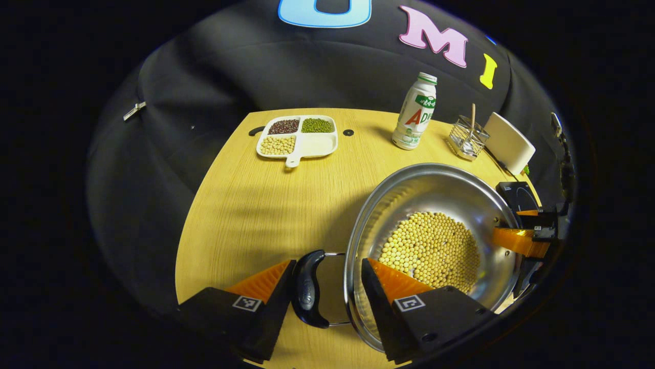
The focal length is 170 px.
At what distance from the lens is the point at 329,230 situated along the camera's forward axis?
20.7 centimetres

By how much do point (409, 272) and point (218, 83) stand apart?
673mm

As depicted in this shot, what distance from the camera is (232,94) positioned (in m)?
0.37

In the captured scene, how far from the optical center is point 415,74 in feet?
1.28

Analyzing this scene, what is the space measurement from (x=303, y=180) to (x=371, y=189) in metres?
0.11

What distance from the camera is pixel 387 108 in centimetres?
52.0

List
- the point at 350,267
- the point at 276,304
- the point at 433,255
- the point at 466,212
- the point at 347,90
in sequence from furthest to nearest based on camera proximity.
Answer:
the point at 347,90, the point at 466,212, the point at 433,255, the point at 350,267, the point at 276,304

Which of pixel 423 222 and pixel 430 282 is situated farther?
pixel 423 222

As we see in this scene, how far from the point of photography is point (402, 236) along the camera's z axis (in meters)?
0.20

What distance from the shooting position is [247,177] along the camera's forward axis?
0.26m

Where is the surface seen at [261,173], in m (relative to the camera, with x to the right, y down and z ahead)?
(-0.114, -0.026, 0.265)

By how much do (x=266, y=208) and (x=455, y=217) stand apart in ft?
1.00

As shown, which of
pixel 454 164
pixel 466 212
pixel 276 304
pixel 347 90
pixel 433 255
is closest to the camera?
pixel 276 304

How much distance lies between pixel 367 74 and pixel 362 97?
100 millimetres

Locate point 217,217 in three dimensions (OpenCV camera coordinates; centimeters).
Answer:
(-16.7, 5.1, 20.4)

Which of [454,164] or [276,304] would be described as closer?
[276,304]

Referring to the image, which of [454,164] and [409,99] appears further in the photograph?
[454,164]

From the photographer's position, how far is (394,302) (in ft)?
0.21

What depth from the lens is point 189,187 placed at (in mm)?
459

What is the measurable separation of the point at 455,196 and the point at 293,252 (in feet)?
0.85

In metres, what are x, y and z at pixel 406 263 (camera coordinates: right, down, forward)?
(0.102, 0.112, 0.173)

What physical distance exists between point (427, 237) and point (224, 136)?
2.213ft

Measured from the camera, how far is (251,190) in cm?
24.2
